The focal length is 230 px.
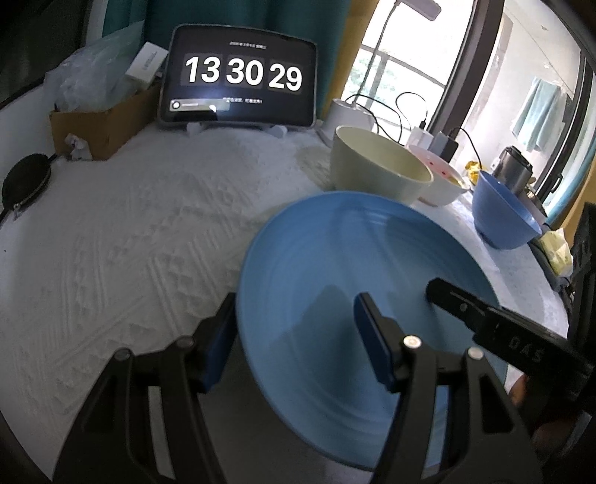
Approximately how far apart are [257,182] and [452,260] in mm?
201

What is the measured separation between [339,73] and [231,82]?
0.674ft

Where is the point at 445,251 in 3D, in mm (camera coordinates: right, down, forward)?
(133, 10, 173)

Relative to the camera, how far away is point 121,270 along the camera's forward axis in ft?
0.40

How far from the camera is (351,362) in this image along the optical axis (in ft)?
0.36

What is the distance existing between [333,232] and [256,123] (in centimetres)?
23.8

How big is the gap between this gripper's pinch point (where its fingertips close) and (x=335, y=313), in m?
0.03

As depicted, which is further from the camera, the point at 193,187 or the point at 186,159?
the point at 186,159

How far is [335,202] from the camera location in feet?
0.57

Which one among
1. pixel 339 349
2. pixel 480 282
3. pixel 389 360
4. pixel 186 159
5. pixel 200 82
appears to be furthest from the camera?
pixel 200 82

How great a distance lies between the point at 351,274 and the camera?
15.4 centimetres

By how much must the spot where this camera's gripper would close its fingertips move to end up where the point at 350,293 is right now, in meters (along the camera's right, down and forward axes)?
(0.036, 0.000, 0.014)

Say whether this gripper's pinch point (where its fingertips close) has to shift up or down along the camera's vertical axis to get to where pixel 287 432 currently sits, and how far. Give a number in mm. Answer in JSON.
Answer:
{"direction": "down", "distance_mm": 64}

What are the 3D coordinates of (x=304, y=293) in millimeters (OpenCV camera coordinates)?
(5, 32, 133)

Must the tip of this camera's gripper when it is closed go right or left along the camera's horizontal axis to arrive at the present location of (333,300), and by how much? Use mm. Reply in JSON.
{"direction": "right", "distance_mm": 23}

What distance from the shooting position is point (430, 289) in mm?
142

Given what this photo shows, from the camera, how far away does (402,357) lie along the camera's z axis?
0.07 meters

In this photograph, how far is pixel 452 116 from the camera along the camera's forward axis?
0.45m

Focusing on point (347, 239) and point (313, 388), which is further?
point (347, 239)

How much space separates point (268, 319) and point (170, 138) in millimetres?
275

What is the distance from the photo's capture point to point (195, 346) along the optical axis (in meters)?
0.07

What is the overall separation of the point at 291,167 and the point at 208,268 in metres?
0.17

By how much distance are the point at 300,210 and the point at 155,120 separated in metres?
0.32

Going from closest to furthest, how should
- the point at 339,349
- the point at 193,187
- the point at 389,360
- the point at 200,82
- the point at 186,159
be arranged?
the point at 389,360
the point at 339,349
the point at 193,187
the point at 186,159
the point at 200,82

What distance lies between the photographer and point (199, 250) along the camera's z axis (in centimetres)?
15.2

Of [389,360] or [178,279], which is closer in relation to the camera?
[389,360]

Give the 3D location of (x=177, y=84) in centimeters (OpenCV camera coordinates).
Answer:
(-16.9, -22.1, 23.6)
